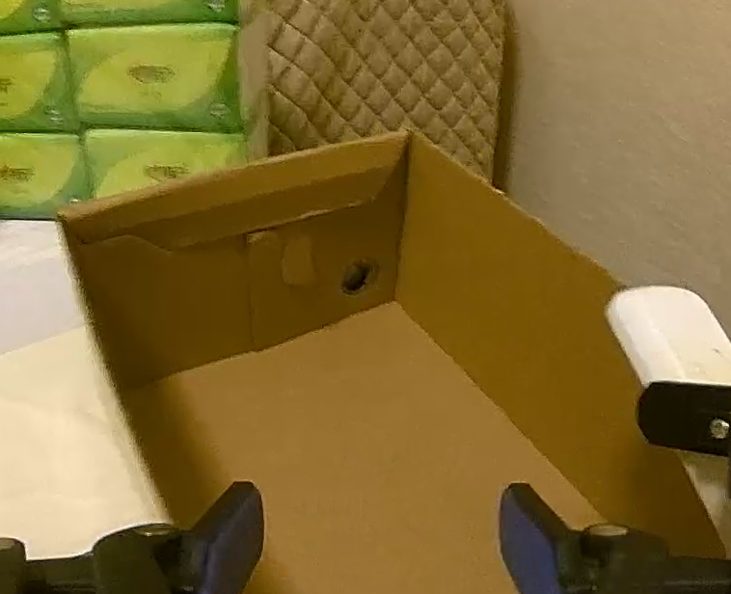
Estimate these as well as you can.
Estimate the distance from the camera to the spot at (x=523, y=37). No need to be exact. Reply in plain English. 896 mm, roughly.
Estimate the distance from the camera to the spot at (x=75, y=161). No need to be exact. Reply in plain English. 524 mm, roughly.
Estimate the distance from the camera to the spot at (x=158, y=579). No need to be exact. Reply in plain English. 86 mm, roughly.
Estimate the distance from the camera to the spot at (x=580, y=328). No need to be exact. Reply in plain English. 340 mm, roughly.
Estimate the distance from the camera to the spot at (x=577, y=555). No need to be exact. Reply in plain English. 102 mm, roughly.
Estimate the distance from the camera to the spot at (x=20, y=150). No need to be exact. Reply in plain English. 517 mm, roughly.
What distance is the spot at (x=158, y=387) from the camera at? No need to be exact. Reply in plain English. Roughly 419 mm.
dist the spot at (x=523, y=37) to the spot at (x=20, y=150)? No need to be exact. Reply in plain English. About 653 mm apart.
